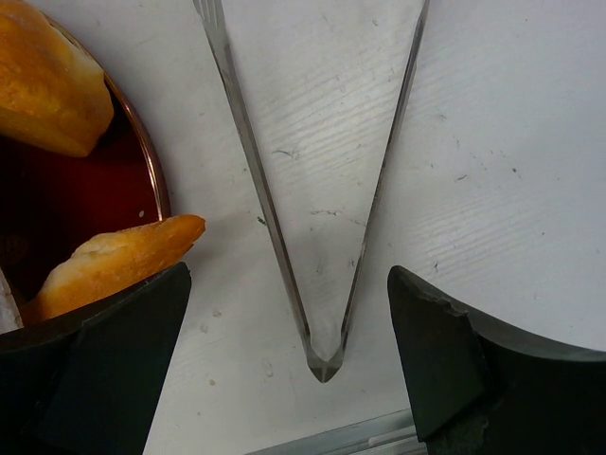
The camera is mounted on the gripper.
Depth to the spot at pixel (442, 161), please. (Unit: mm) 218 mm
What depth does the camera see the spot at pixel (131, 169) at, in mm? 247 mm
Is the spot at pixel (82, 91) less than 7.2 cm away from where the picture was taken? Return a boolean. False
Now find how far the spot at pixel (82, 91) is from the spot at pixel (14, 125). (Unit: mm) 38 mm
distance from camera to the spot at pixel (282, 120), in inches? 9.0 in
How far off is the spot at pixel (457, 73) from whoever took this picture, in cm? 20.9 cm
